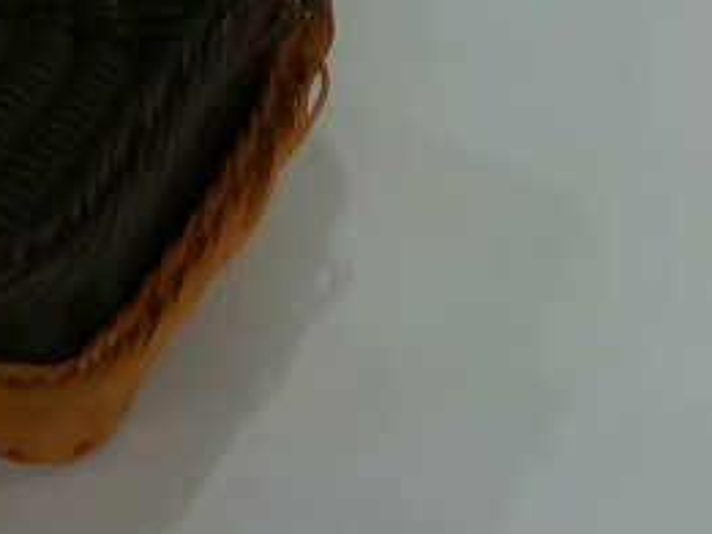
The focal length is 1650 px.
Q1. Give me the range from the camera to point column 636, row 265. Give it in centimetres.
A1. 58.7

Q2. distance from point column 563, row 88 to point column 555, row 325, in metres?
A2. 0.110

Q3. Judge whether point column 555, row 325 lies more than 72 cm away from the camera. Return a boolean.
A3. false

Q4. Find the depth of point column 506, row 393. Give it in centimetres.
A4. 55.3

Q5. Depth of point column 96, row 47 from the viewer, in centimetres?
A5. 62.5

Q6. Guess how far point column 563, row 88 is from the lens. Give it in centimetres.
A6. 63.5

